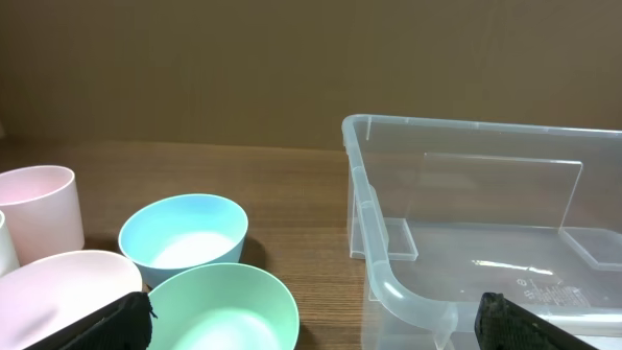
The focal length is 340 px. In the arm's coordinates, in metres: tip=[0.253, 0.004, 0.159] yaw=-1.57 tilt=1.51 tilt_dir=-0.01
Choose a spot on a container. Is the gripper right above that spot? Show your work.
Container: pixel (499, 208)
Spot straight below the gripper: below the image
Offset right in the image: about 0.238 m
Offset up in the image: about 0.287 m
Image right, in the arm's axes = (cos(yaw), sin(yaw)) = (cos(-1.57), sin(-1.57)) = (0.001, -1.000)
Image up, in the arm's axes = (-sin(yaw), cos(yaw)) = (1.000, 0.001)
Move = offset right * image right + offset up * image up = 0.238 * (0.001, -1.000) + 0.287 * (1.000, 0.001) = (0.287, -0.238) m
New position = tip + move = (0.253, 0.004) + (0.287, -0.238) = (0.540, -0.234) m
Distance to move = sqrt(0.287^2 + (-0.238)^2) = 0.373 m
Lined up (within 0.02 m)? 0.373 >= 0.02, so no
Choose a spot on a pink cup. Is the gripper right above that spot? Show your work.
Pink cup: pixel (42, 182)
Spot straight below the gripper: below the image
Offset right in the image: about -0.271 m
Offset up in the image: about 0.233 m
Image right, in the arm's axes = (cos(yaw), sin(yaw)) = (cos(-1.57), sin(-1.57)) = (0.001, -1.000)
Image up, in the arm's axes = (-sin(yaw), cos(yaw)) = (1.000, 0.001)
Move = offset right * image right + offset up * image up = -0.271 * (0.001, -1.000) + 0.233 * (1.000, 0.001) = (0.233, 0.271) m
New position = tip + move = (0.253, 0.004) + (0.233, 0.271) = (0.486, 0.275) m
Distance to move = sqrt(0.233^2 + 0.271^2) = 0.357 m
Lined up (within 0.02 m)? 0.357 >= 0.02, so no
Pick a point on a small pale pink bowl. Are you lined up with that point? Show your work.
Small pale pink bowl: pixel (58, 288)
Spot straight below the gripper: below the image
Offset right in the image: about -0.209 m
Offset up in the image: about 0.141 m
Image right, in the arm's axes = (cos(yaw), sin(yaw)) = (cos(-1.57), sin(-1.57)) = (0.001, -1.000)
Image up, in the arm's axes = (-sin(yaw), cos(yaw)) = (1.000, 0.001)
Move = offset right * image right + offset up * image up = -0.209 * (0.001, -1.000) + 0.141 * (1.000, 0.001) = (0.141, 0.209) m
New position = tip + move = (0.253, 0.004) + (0.141, 0.209) = (0.394, 0.213) m
Distance to move = sqrt(0.141^2 + 0.209^2) = 0.252 m
Lined up (within 0.02 m)? 0.252 >= 0.02, so no
